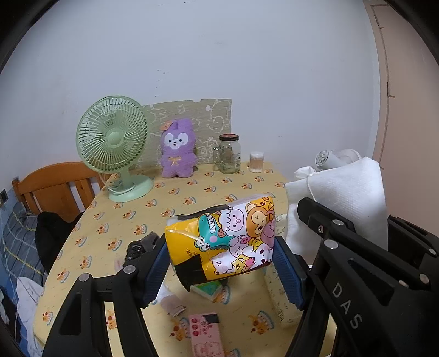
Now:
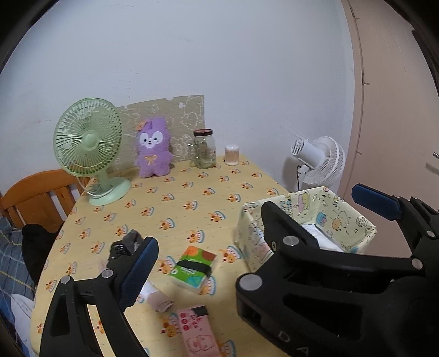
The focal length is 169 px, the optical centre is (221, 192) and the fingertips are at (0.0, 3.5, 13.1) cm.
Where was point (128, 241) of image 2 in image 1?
[147, 243]
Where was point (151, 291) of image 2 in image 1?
[165, 294]
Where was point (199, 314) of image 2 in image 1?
[210, 321]
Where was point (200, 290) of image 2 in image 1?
[214, 298]
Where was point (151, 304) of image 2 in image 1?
[163, 307]
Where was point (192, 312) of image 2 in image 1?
[204, 319]
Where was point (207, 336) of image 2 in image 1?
[215, 343]
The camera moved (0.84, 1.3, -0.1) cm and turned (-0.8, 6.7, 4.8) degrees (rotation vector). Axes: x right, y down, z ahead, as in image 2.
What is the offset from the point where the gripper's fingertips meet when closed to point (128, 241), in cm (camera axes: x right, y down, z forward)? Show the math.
Match in image 1: (147, 243)
Lens distortion: too large to triangulate
Depth ≈ 25.6 cm
Right of the camera ≈ -16.3 cm
Down from the camera ≈ 8.6 cm
From the fingertips = (right, down, depth) - fingertips = (-16.3, 8.6, 25.6) - (0.0, 3.5, 13.1) = (-16.3, 5.1, 12.5) cm
Would the fingertips close on that exact spot? no
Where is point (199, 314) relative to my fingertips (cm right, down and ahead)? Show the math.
Match in image 1: (210, 321)
Lens distortion: too large to triangulate
Depth ≈ 19.3 cm
Right of the camera ≈ -3.2 cm
Down from the camera ≈ 17.3 cm
From the fingertips = (right, down, depth) - fingertips = (-3.2, 17.3, 19.3) - (0.0, 3.5, 13.1) = (-3.2, 13.8, 6.2) cm
Would the fingertips close on that exact spot? no
